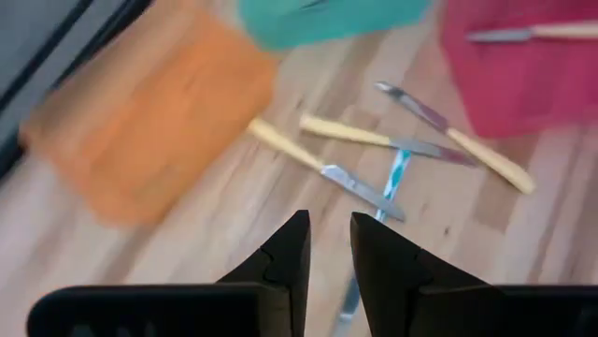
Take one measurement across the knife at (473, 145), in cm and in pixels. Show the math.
Real size ≈ 21.5 cm
Edges: (384, 81), (534, 188)
Size in the image = √((534 − 384)² + (188 − 81)²) = 184 px
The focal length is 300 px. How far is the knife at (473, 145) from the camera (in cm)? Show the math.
Distance from the camera = focal length × real size ÷ size in the image = 300 × 21.5 ÷ 184 = 35.1 cm
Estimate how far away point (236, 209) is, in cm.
36.5
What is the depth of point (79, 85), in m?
0.416
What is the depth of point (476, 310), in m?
0.040
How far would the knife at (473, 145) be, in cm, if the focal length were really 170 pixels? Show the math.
Distance from the camera = focal length × real size ÷ size in the image = 170 × 21.5 ÷ 184 = 19.9 cm
